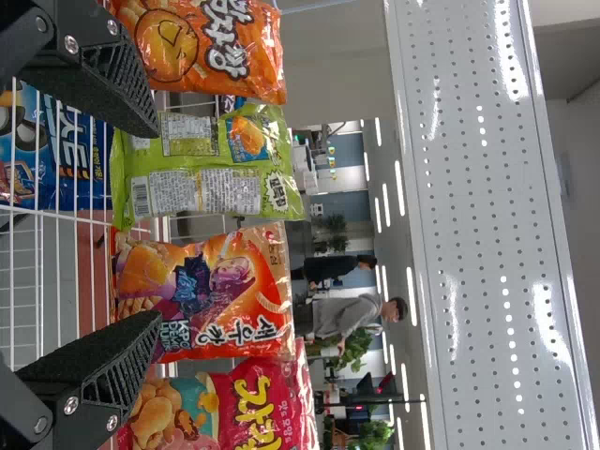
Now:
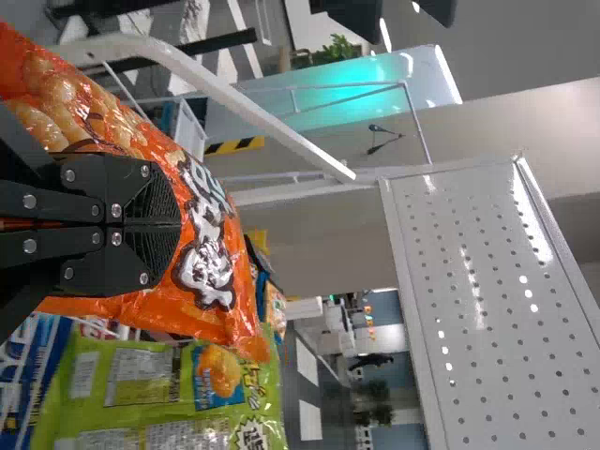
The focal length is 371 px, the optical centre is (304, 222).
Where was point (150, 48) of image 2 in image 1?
out of view
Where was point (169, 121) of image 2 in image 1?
out of view
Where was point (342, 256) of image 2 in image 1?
[316, 85]
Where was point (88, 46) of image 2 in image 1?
out of view
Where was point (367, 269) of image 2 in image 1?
[340, 100]
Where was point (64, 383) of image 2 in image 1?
[125, 141]
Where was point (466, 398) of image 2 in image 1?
[434, 157]
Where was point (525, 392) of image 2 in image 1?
[476, 152]
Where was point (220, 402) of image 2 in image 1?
[251, 158]
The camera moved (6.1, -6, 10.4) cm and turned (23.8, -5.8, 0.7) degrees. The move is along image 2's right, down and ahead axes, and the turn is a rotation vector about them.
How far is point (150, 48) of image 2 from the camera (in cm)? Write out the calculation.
Same point in image 1: out of view, so can't triangulate
Depth ≈ 31.5 cm
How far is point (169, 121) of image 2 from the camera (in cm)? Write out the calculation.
Same point in image 1: out of view, so can't triangulate
Depth ≈ 214.6 cm
